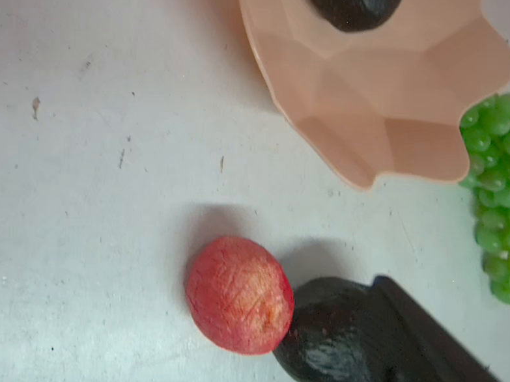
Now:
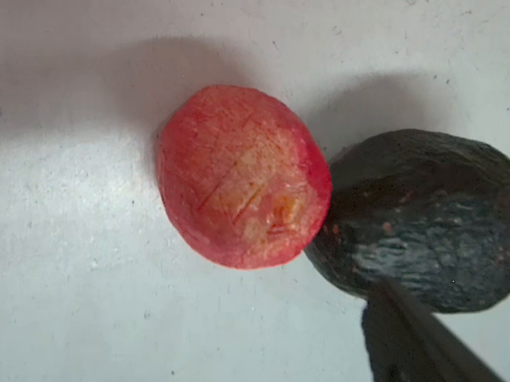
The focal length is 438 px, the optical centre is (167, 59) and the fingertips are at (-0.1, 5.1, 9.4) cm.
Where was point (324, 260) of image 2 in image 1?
[288, 355]
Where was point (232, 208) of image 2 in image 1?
[245, 308]
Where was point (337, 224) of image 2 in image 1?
[296, 329]
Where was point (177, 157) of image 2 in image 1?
[211, 276]
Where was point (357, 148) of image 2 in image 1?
[304, 286]
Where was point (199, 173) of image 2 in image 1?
[226, 286]
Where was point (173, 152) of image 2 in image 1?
[208, 273]
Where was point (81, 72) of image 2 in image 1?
[149, 219]
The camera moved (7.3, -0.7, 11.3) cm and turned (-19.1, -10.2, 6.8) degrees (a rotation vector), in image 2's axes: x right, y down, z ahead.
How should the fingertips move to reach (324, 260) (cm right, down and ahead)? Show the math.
In image 1: (288, 355)
Lens distortion: small, but non-square pixels can throw off triangulation
Depth by eye ≈ 15.9 cm
Right of the camera ≈ 5.7 cm
Down from the camera ≈ 6.8 cm
From the fingertips = (right, down, depth) − fingertips = (5.7, 6.8, 15.9) − (-0.1, 5.1, 9.4) = (5.8, 1.7, 6.5) cm
Is that point where the fingertips would close? no
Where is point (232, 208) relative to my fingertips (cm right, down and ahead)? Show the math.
In image 1: (245, 308)
Lens distortion: small
With the camera's turn undone = (245, 308) rotated by (19.1, 10.2, -6.8) degrees = (334, 134)
Disparity in x = 334 − 232 = 102 px
Pixels from centre = 334 − 167 = 167 px
Depth = (focal length × move right − pixels from centre × move ahead) / disparity = (438 × 7.3 − 167 × 11.3) / 102 = (3197.4 − 1887.1) / 102 = 1310.3 / 102 = 12.8 cm
Right of the camera ≈ 1.9 cm
Down from the camera ≈ 4.1 cm
From the fingertips = (right, down, depth) − fingertips = (1.9, 4.1, 12.8) − (-0.1, 5.1, 9.4) = (2.0, -1.0, 3.4) cm
Is that point where the fingertips would close? no
